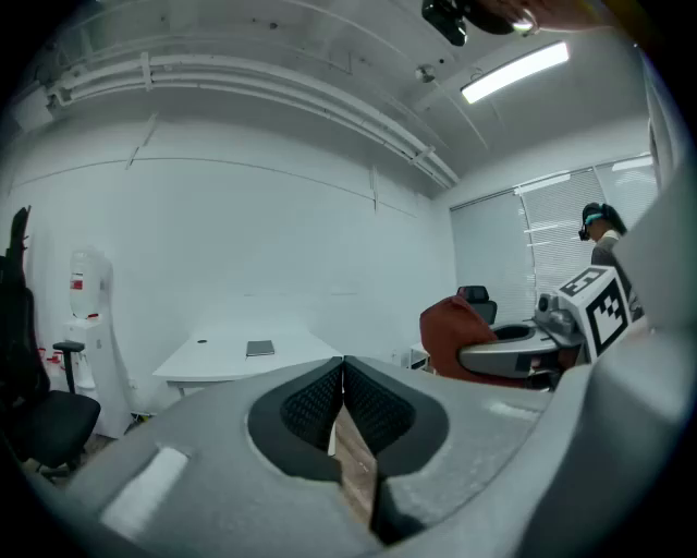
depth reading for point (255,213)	117 centimeters
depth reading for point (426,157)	182 centimeters
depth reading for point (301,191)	140 centimeters
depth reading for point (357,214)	172 centimeters
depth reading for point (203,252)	95 centimeters
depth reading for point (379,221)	188 centimeters
